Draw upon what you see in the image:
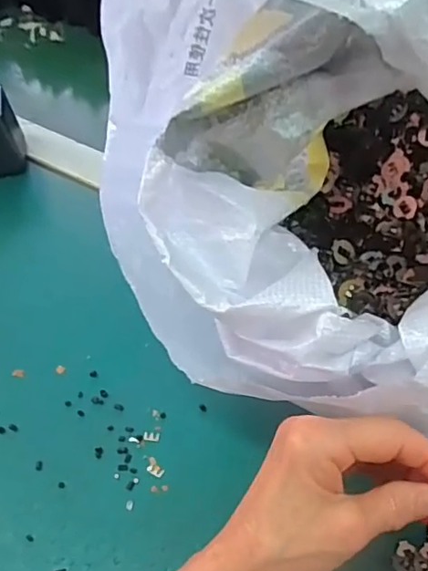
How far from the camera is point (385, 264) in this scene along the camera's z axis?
1.289ft

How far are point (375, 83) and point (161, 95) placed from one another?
0.124m

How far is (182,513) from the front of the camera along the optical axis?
12.99 inches

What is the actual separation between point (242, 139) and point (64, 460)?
0.221 m

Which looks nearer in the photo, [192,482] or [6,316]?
[192,482]

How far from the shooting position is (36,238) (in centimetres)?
53.0

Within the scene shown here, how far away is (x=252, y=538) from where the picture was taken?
0.757 ft

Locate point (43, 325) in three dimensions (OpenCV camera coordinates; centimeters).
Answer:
(-12.8, 3.6, 45.4)

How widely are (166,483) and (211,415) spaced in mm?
56

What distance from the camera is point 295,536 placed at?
0.735 ft

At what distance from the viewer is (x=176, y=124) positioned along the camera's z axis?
0.293 m

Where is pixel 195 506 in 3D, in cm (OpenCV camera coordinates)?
(-1.2, 13.8, 33.3)

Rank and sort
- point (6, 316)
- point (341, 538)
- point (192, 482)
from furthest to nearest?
point (6, 316), point (192, 482), point (341, 538)

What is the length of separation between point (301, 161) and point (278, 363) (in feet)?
0.381

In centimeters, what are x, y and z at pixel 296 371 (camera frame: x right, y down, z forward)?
(4.3, 4.6, 29.1)

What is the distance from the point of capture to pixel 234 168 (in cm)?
32.7

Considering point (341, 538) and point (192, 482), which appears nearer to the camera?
point (341, 538)

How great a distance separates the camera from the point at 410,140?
44.9 cm

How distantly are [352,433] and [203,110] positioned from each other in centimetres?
15.8

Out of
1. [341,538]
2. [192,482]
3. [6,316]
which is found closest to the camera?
[341,538]

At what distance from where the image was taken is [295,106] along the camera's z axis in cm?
29.1

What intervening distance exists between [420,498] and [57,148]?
49.3 centimetres
